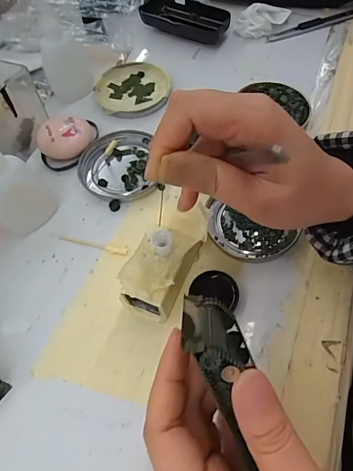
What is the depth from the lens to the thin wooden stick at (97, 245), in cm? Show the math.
Edges: (58, 238), (128, 251)
Physical size across the view ≈ 5.7 cm
Apparent size = sqrt((128 - 58)^2 + (251 - 238)^2) = 71 px
Focal length ≈ 380 px
Depth = focal length * physical size / apparent size = 380 * 5.7 / 71 = 30.5 cm
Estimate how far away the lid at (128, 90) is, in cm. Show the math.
Edges: (93, 90), (171, 90)
Physical size across the view ≈ 8.4 cm
Apparent size = 171 - 93 = 78 px
Depth = focal length * physical size / apparent size = 380 * 8.4 / 78 = 40.9 cm
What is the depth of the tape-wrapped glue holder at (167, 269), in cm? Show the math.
Edges: (199, 202), (142, 314)
Physical size across the view ≈ 9.1 cm
Apparent size = sqrt((199 - 142)^2 + (314 - 202)^2) = 126 px
Depth = focal length * physical size / apparent size = 380 * 9.1 / 126 = 27.4 cm
